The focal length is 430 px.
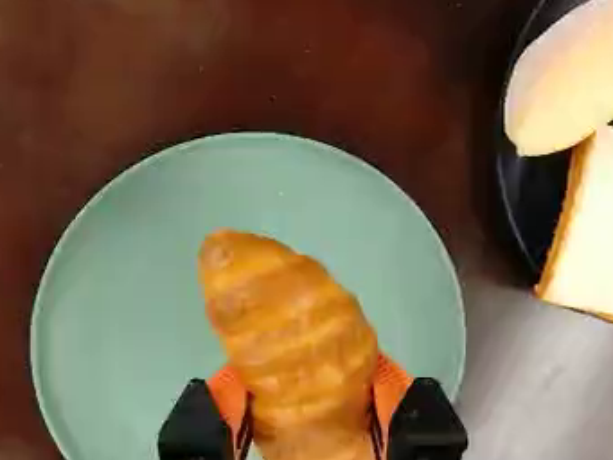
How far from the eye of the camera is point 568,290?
0.256 meters

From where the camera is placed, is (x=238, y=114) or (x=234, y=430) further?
(x=238, y=114)

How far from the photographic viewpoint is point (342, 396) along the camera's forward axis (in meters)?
0.146

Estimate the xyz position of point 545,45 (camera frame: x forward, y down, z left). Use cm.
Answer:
(24.1, -9.7, -12.7)

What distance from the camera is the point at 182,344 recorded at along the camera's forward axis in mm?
258

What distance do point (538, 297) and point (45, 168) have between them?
303mm

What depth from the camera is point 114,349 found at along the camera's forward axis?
0.254 metres

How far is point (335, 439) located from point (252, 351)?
44mm

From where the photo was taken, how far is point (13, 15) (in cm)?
24.6

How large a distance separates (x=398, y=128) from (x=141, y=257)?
175 millimetres

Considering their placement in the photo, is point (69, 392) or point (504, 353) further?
point (504, 353)

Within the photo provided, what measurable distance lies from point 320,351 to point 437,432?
1.82 inches

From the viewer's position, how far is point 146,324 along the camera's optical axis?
25.6 centimetres

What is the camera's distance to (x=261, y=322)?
0.146 meters

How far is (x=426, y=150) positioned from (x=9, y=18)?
0.809 ft

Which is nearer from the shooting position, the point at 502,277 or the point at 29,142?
the point at 29,142

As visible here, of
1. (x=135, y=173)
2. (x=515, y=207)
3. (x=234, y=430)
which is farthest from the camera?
(x=515, y=207)

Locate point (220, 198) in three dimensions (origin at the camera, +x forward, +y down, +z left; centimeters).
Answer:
(25.7, -1.8, 5.1)

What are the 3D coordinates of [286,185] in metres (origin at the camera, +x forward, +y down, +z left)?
(0.259, -0.025, 0.012)

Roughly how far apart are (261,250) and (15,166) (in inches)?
7.08

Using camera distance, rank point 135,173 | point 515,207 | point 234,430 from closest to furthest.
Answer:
point 234,430 → point 135,173 → point 515,207

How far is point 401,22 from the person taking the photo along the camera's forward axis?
0.273 meters

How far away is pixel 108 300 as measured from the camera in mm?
252
